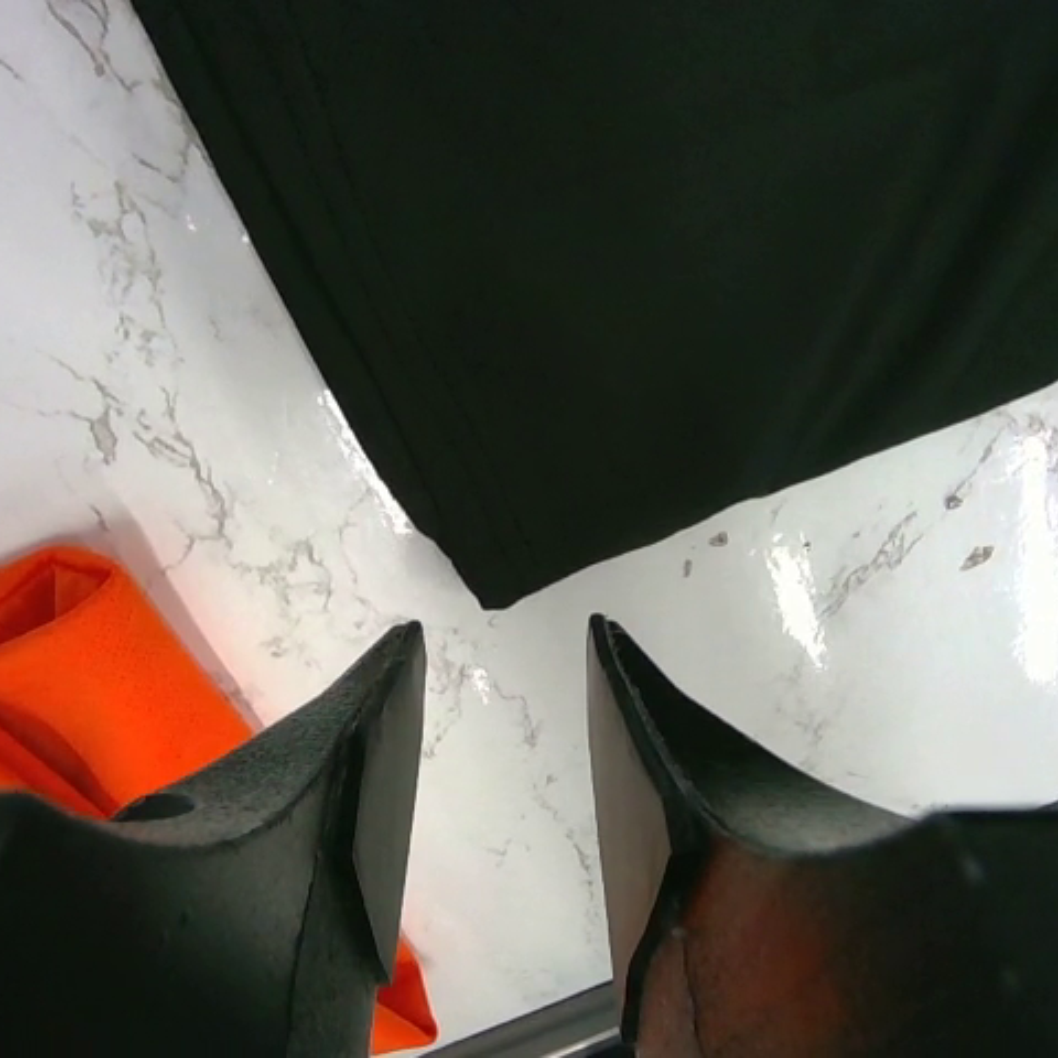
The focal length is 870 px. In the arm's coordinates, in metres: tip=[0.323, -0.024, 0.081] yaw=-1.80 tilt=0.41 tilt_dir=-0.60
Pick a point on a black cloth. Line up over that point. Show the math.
Black cloth: pixel (622, 265)
Spot straight below the gripper: (459, 476)
Gap right in the picture ≈ 0.037 m
Gap up in the picture ≈ 0.049 m
Picture right, in the arm's axes = (cos(yaw), sin(yaw)) = (cos(-1.80), sin(-1.80)) = (-0.227, -0.974)
Picture up, in the arm's axes = (-sin(yaw), cos(yaw)) = (0.974, -0.227)
Move = gap right × picture right + gap up × picture up = 0.037 × (-0.227, -0.974) + 0.049 × (0.974, -0.227) = (0.039, -0.047) m
Goal = tip + move = (0.323, -0.024) + (0.039, -0.047) = (0.362, -0.071) m
Length of the move = √(0.039² + (-0.047)²) = 0.061 m
Lined up to begin with (within 0.02 m)? 0.061 ≥ 0.02, so no
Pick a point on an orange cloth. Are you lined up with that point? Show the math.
Orange cloth: pixel (40, 677)
Spot straight below the gripper: (459, 476)
Gap right in the picture ≈ -0.100 m
Gap up in the picture ≈ -0.035 m
Picture right, in the arm's axes = (cos(yaw), sin(yaw)) = (cos(-1.80), sin(-1.80)) = (-0.227, -0.974)
Picture up, in the arm's axes = (-sin(yaw), cos(yaw)) = (0.974, -0.227)
Move = gap right × picture right + gap up × picture up = -0.100 × (-0.227, -0.974) + (-0.035) × (0.974, -0.227) = (-0.011, 0.105) m
Goal = tip + move = (0.323, -0.024) + (-0.011, 0.105) = (0.312, 0.081) m
Length of the move = √((-0.011)² + 0.105²) = 0.106 m
Lined up (within 0.02 m)? 0.106 ≥ 0.02, so no
